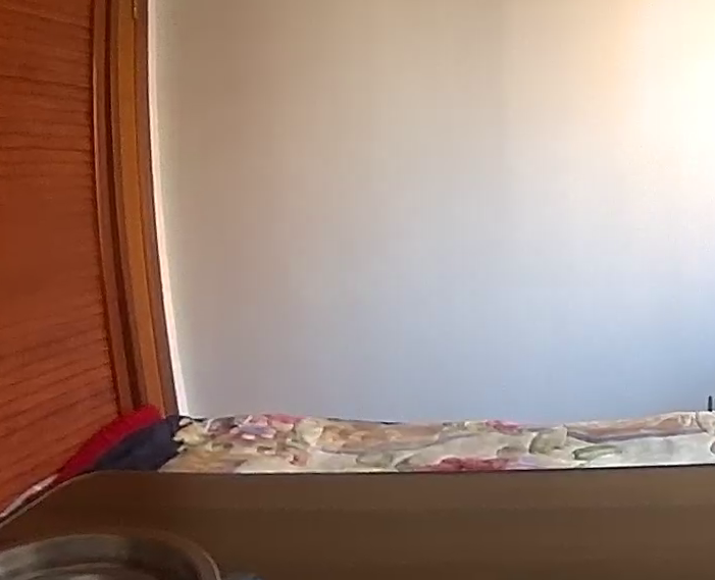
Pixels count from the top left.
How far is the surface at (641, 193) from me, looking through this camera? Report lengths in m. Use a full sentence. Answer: The depth at the surface at (641, 193) is 2.09 m.
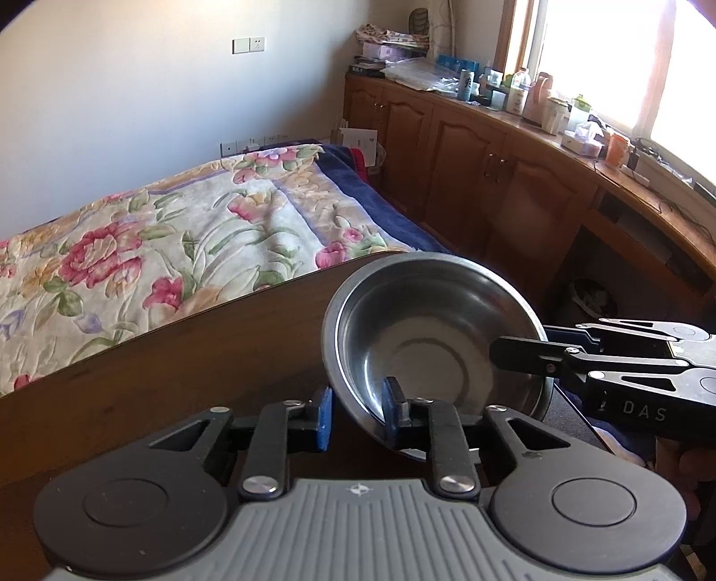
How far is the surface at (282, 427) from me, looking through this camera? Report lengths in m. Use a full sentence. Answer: The depth at the surface at (282, 427) is 0.09 m.
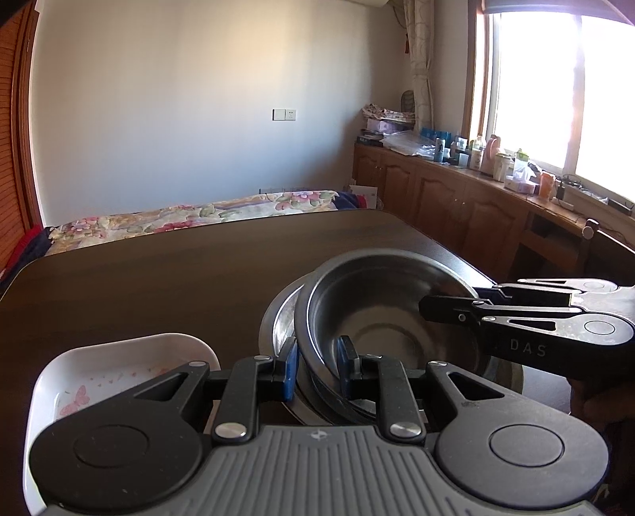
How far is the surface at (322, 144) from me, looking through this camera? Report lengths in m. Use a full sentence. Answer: The depth at the surface at (322, 144) is 2.12 m.
